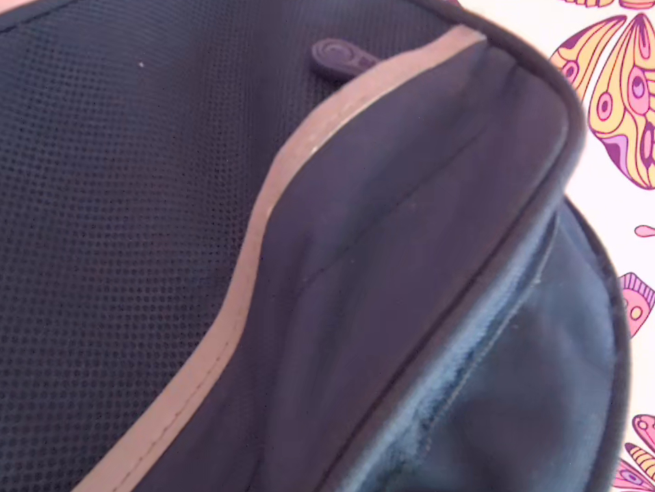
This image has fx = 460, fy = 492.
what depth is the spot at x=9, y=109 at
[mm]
Its depth is about 103 millimeters.
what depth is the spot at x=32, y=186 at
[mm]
Its depth is about 101 millimeters.
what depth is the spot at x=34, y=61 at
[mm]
Its depth is about 110 millimeters.
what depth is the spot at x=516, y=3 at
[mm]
Its depth is about 565 millimeters.
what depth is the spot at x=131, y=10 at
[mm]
Its depth is about 131 millimeters.
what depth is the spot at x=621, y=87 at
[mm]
Its depth is about 530 millimeters.
